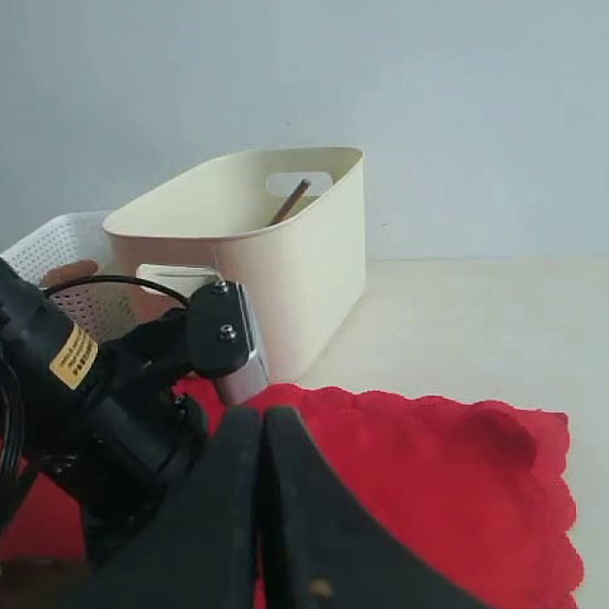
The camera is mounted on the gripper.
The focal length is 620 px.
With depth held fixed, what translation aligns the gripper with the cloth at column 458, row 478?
11.6 centimeters right, 15.7 centimeters down.

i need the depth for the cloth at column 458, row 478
35.5 centimeters.

